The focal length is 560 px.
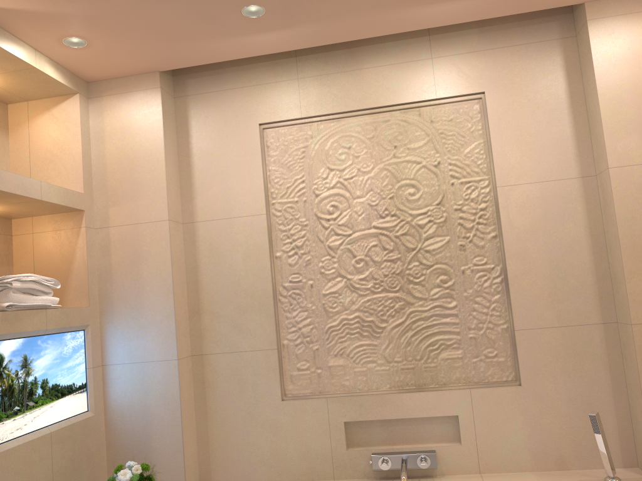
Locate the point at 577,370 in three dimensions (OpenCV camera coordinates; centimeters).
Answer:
(110, 56, 238)

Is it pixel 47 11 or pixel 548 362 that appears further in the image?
pixel 548 362

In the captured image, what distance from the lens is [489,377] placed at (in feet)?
8.06

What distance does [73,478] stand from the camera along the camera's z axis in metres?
2.28

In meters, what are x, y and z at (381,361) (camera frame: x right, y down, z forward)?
(0.28, 0.55, 2.54)

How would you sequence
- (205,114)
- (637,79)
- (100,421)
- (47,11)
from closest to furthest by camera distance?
1. (47,11)
2. (637,79)
3. (100,421)
4. (205,114)

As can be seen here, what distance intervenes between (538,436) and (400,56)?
5.95 feet

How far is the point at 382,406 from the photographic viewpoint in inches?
98.3

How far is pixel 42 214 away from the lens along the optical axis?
2.57m

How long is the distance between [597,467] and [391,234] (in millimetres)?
1311

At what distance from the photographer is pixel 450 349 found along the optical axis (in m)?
2.50

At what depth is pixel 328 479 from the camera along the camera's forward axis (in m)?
2.51

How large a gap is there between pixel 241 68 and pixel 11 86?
103 centimetres

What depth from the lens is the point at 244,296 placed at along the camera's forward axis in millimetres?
2642

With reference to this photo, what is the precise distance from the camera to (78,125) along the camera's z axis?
2609 millimetres

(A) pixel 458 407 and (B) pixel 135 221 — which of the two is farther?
(B) pixel 135 221

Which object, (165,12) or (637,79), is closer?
(165,12)

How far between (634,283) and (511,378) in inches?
25.1

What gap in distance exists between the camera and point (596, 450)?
2339mm

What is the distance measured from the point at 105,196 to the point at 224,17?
1.03 m

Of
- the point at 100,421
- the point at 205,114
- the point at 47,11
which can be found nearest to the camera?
the point at 47,11

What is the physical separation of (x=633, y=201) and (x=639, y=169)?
14cm

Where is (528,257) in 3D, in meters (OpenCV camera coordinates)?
(0.91, 0.07, 2.45)
